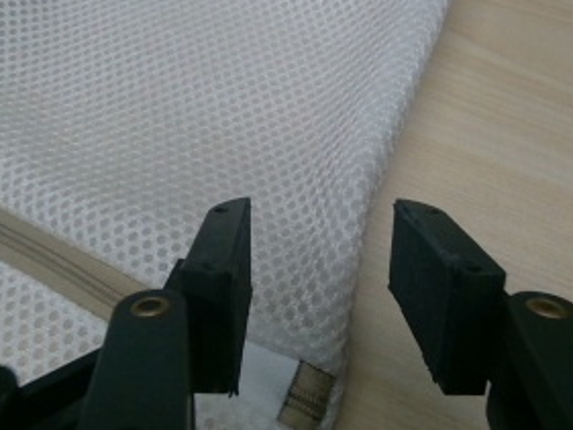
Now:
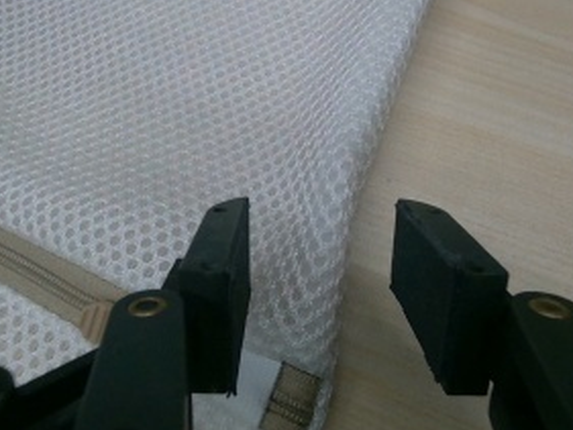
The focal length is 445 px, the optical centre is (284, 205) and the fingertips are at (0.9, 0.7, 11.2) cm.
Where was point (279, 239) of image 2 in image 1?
[299, 249]
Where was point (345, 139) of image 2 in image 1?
[360, 161]
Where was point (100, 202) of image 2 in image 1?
[120, 203]
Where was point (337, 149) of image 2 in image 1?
[354, 169]
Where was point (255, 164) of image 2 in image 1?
[276, 179]
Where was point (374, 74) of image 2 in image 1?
[387, 103]
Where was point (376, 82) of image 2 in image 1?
[389, 111]
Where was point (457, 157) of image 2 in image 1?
[458, 182]
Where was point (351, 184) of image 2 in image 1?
[365, 201]
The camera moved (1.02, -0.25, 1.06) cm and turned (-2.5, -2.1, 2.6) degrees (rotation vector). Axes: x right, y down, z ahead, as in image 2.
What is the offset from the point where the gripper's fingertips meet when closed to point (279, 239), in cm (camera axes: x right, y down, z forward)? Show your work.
Match in image 1: (299, 249)
Lens distortion: small
With the camera's turn undone = (299, 249) rotated by (2.5, 2.1, -2.6) degrees = (317, 228)
Shift in x = 317 - 279 = 38 px
Pixels from centre = 317 - 284 = 33 px
Depth = (focal length * move right - pixels from centre * move ahead) / shift = (445 * 1.02 - 33 * 1.06) / 38 = (453.9 - 34.98) / 38 = 418.92 / 38 = 11.0 cm
Right of the camera = (x - centre x) * depth / focal length = (279 - 284) * 11.0 / 445 = -0.1 cm
Down from the camera = (y - centre y) * depth / focal length = (239 - 205) * 11.0 / 445 = 0.8 cm
From the fingertips = (right, down, depth) - fingertips = (-0.1, 0.8, 11.0) - (0.9, 0.7, 11.2) = (-1.0, 0.1, -0.2) cm
Between the fingers? yes
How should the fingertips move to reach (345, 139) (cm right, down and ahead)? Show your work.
Match in image 1: (360, 161)
Lens distortion: small
With the camera's turn undone = (360, 161) rotated by (2.5, 2.1, -2.6) degrees = (375, 137)
Shift in x = 375 - 345 = 30 px
Pixels from centre = 375 - 284 = 91 px
Depth = (focal length * move right - pixels from centre * move ahead) / shift = (445 * 1.02 - 91 * 1.06) / 30 = (453.9 - 96.46) / 30 = 357.44 / 30 = 11.9 cm
Right of the camera = (x - centre x) * depth / focal length = (345 - 284) * 11.9 / 445 = 1.6 cm
Down from the camera = (y - centre y) * depth / focal length = (139 - 205) * 11.9 / 445 = -1.8 cm
From the fingertips = (right, down, depth) - fingertips = (1.6, -1.8, 11.9) - (0.9, 0.7, 11.2) = (0.7, -2.5, 0.7) cm
Between the fingers? no
